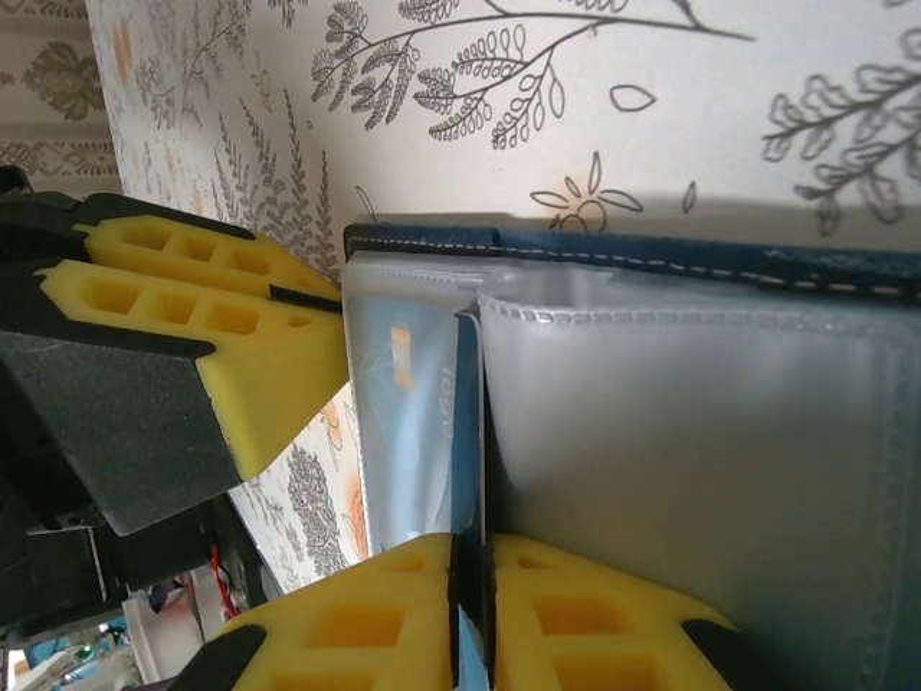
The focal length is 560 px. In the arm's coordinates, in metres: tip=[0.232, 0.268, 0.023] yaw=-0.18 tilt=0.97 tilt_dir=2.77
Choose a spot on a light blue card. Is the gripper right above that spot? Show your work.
Light blue card: pixel (469, 418)
Spot straight below the gripper: (535, 529)
Gap right in the picture ≈ 0.000 m
Gap up in the picture ≈ 0.025 m
Picture right, in the arm's axes = (cos(yaw), sin(yaw)) = (cos(-0.18), sin(-0.18)) = (0.984, -0.179)
Picture up, in the arm's axes = (-sin(yaw), cos(yaw)) = (0.179, 0.984)
Move = gap right × picture right + gap up × picture up = 0.000 × (0.984, -0.179) + 0.025 × (0.179, 0.984) = (0.004, 0.025) m
Goal = tip + move = (0.232, 0.268) + (0.004, 0.025) = (0.236, 0.293) m
Distance to move = √(0.004² + 0.025²) = 0.025 m
Lined up (within 0.02 m)? 0.025 ≥ 0.02, so no
